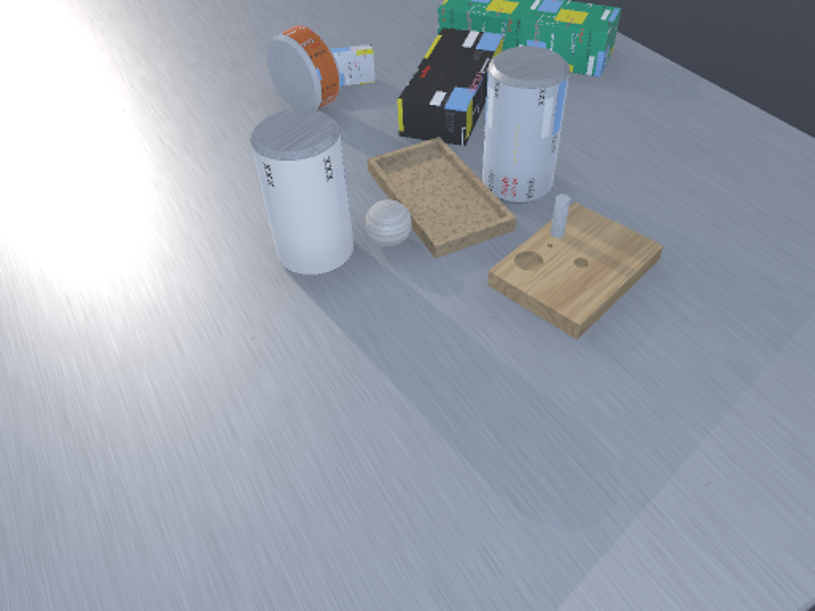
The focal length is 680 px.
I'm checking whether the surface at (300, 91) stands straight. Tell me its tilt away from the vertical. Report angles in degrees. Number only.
0
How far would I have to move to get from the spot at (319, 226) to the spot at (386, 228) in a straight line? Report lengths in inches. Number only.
2.4
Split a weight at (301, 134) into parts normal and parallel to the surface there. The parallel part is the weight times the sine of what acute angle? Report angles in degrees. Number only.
0
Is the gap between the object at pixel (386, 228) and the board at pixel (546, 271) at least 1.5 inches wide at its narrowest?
Yes.
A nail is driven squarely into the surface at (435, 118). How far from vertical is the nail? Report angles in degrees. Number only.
90
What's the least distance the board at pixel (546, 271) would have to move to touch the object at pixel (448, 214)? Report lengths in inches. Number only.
1.0
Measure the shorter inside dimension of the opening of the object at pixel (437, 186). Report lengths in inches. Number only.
2.7
